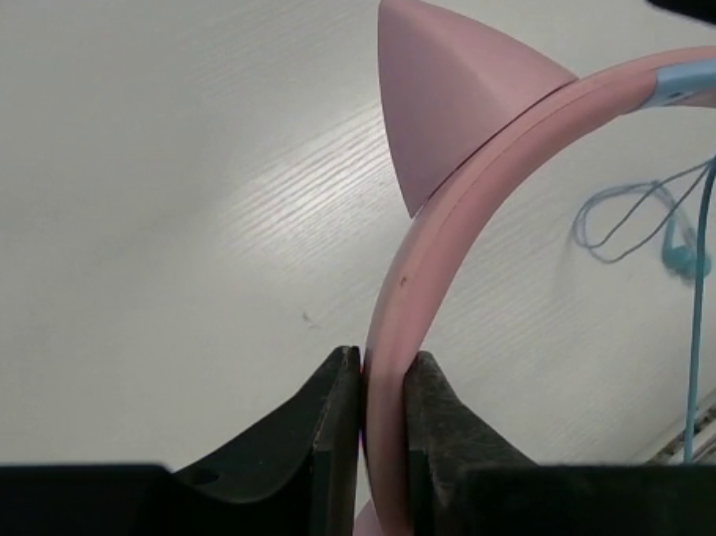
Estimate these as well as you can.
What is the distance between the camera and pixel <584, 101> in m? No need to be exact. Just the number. 0.13
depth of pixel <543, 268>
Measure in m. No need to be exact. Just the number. 0.40
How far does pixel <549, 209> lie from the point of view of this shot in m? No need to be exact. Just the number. 0.40
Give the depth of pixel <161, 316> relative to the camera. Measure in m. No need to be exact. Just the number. 0.37
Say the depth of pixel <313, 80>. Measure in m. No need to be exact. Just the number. 0.41
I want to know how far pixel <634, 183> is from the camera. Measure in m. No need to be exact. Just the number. 0.41
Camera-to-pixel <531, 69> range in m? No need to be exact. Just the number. 0.14
